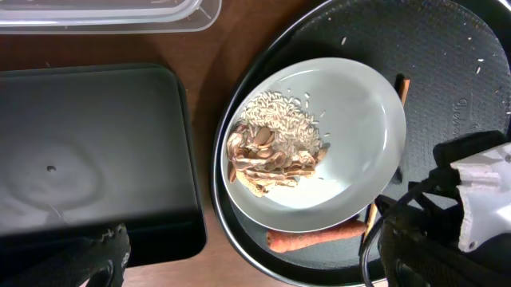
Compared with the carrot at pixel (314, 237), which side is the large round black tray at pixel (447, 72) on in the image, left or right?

right

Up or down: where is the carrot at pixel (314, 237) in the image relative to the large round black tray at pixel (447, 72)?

down

